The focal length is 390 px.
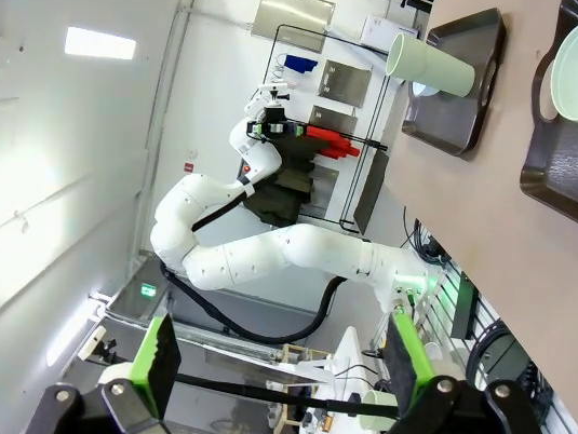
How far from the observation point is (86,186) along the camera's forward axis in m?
2.91

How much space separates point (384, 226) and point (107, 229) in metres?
2.71

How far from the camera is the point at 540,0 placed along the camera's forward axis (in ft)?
1.49

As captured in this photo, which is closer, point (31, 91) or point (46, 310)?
point (31, 91)

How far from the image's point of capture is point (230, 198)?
3.590 ft

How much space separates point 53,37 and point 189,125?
2.53 meters

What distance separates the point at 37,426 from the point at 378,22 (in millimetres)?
4334

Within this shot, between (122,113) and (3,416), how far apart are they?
274.3cm

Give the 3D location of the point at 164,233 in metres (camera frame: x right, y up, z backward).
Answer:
(-0.328, -0.045, -1.002)

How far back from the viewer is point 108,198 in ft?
11.28

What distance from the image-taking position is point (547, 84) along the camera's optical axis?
15.68 inches

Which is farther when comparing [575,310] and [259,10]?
[259,10]

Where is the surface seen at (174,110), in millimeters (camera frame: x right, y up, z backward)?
(-1317, 1230, -4280)

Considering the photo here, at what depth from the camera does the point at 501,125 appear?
55.0 centimetres

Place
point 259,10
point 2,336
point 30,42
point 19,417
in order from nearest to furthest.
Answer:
point 30,42 → point 2,336 → point 19,417 → point 259,10

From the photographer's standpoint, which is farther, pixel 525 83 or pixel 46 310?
pixel 46 310

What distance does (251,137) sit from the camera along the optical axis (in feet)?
3.53

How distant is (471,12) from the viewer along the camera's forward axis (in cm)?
70.8

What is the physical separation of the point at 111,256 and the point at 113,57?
86.30 inches

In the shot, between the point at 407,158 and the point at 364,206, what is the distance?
3385 mm

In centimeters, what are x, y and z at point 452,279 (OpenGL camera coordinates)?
(38.2, -14.5, -85.6)

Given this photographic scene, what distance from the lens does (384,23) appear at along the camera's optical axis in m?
3.72

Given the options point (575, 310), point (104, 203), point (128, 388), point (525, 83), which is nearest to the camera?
point (128, 388)
